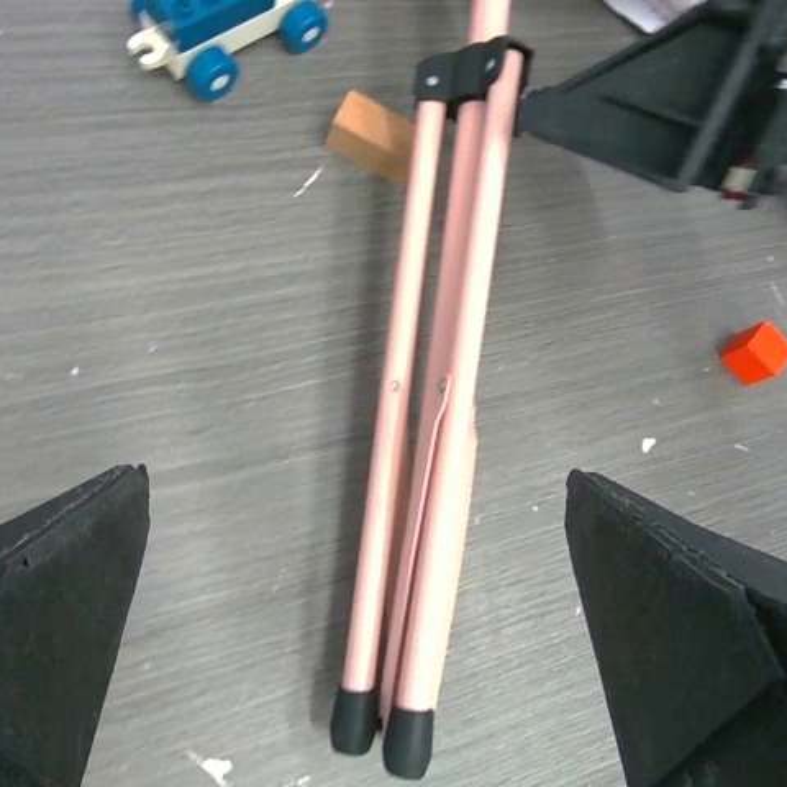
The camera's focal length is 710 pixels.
Could you tell me the width of the orange block near (756, 356)? Tell me briefly.
Answer: The true width of the orange block near (756, 356) is 3.5 cm.
From where this photo was taken, how far away is the wooden block near (369, 131)? Tell me briefly.
Answer: From the viewpoint of this photo, the wooden block near (369, 131) is 38.0 cm away.
So how far away from us is the orange block near (756, 356) in this picture? Tell me briefly.
Answer: In this image, the depth of the orange block near (756, 356) is roughly 41.1 cm.
